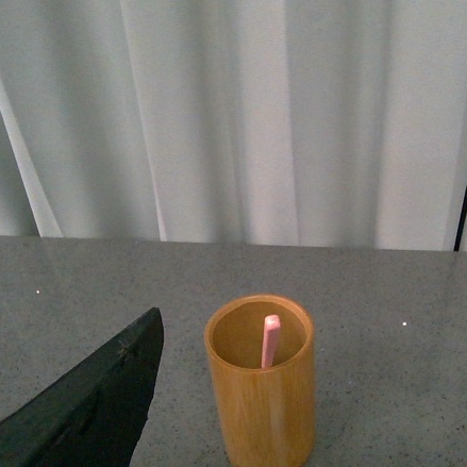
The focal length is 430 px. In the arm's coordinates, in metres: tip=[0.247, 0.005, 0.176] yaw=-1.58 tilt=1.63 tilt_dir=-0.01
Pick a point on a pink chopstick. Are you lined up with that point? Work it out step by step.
Pink chopstick: pixel (270, 340)
Where the gripper would land, going straight down: below the image
Error right in the image ≈ -0.025 m
Error up in the image ≈ 0.101 m
Image right, in the arm's axes = (cos(yaw), sin(yaw)) = (cos(-1.58), sin(-1.58)) = (-0.009, -1.000)
Image up, in the arm's axes = (-sin(yaw), cos(yaw)) = (1.000, -0.009)
Move = error right · image right + error up · image up = -0.025 · (-0.009, -1.000) + 0.101 · (1.000, -0.009) = (0.101, 0.024) m
Target = tip + move = (0.247, 0.005) + (0.101, 0.024) = (0.348, 0.029) m
Length of the move = √(0.101² + 0.024²) = 0.104 m
Lined up (within 0.02 m)? 0.104 ≥ 0.02, so no
